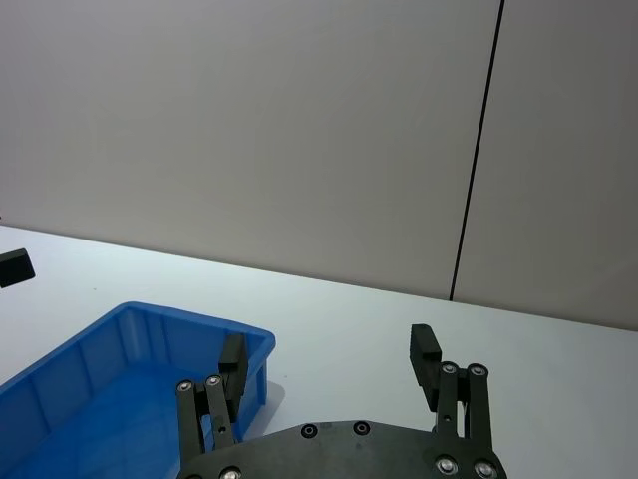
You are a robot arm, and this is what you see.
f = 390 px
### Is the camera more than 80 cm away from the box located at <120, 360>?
Nope

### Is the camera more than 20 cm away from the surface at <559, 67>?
Yep

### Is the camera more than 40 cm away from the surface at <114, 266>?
Yep

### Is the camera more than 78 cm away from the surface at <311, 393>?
Nope

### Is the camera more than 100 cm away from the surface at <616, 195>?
Nope

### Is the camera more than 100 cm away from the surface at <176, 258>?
Nope

